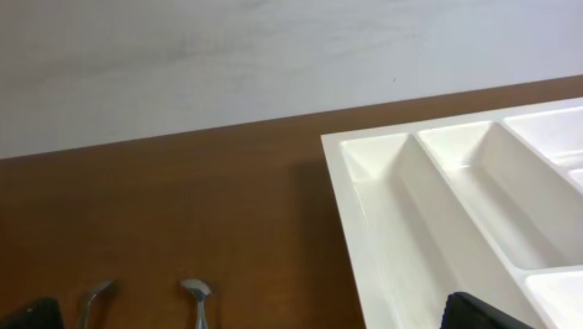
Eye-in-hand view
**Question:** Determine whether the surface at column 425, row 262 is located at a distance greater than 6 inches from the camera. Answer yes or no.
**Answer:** Yes.

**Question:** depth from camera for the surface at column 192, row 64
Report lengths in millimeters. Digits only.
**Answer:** 574

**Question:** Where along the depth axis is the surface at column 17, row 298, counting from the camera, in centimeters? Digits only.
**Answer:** 33.9

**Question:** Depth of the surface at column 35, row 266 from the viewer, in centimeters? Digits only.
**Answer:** 37.7

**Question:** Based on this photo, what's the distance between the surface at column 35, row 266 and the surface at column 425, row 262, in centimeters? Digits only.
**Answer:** 36.7

